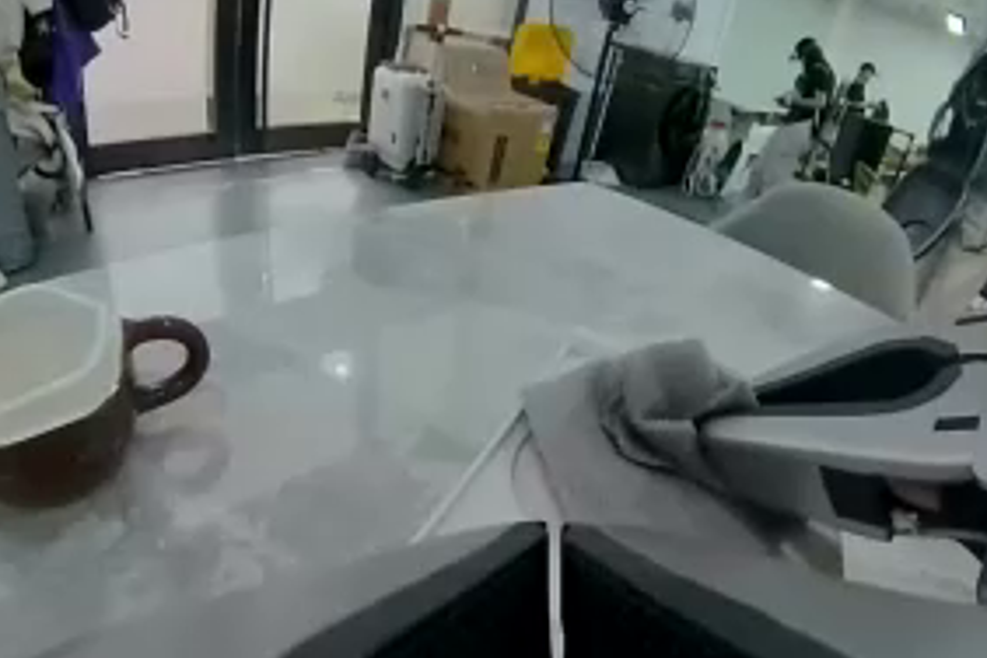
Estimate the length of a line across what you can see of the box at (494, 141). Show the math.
Real size ≈ 54.6 cm
Opposite edges: (442, 141), (551, 141)
Size in pixels = 551 - 442 = 109 px
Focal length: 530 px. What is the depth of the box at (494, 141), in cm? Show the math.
Depth = focal length · real size / size in pixels = 530 · 54.6 / 109 = 265.5 cm
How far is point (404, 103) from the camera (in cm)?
222.6
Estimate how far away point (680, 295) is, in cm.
49.2
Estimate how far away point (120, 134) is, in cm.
190.6
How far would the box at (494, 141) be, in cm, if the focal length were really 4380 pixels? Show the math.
Depth = focal length · real size / size in pixels = 4380 · 54.6 / 109 = 2194.0 cm
